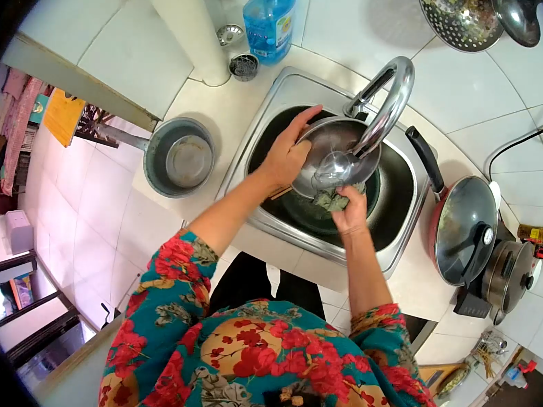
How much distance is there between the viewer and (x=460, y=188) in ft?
1.383

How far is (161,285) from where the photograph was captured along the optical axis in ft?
0.720

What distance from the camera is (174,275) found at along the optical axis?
24.6 cm

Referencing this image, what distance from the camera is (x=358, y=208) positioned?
1.176ft

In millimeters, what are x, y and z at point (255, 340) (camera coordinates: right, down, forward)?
(-22, 156, 205)

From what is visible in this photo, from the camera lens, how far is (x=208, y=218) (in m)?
0.275

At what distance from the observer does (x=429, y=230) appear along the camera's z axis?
0.426 m

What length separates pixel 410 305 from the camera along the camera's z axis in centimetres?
47.6

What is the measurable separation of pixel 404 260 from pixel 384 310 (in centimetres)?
25.1

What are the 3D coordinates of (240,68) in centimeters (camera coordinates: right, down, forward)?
(-7.7, -31.0, 41.0)

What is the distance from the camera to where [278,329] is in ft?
0.764

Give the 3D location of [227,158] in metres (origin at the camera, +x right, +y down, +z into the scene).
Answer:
(-0.103, -0.105, 0.473)

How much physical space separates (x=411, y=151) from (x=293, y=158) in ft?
1.288

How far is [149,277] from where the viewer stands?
0.227 m
